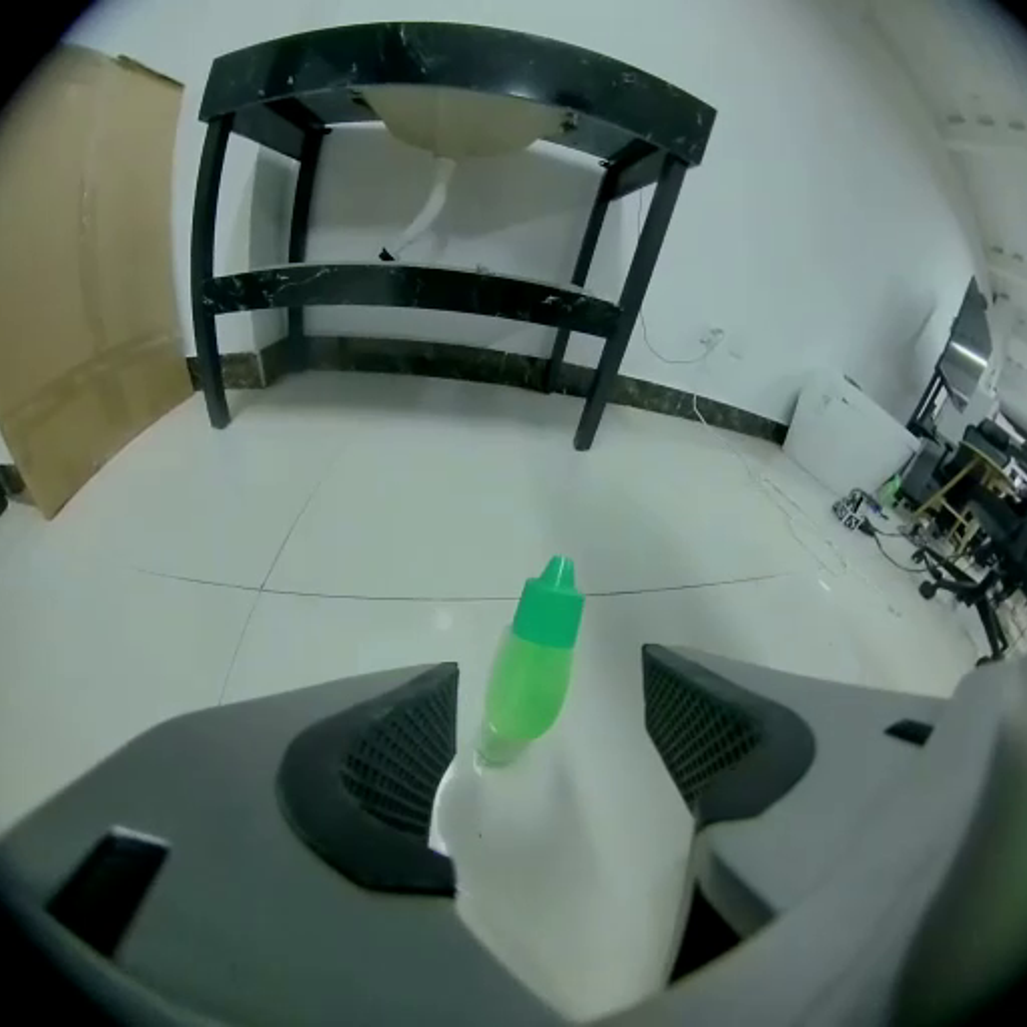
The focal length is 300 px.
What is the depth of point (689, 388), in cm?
118.6
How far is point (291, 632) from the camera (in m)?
0.261
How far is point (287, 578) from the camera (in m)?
0.306
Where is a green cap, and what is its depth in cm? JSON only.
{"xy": [548, 618], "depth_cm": 12.2}
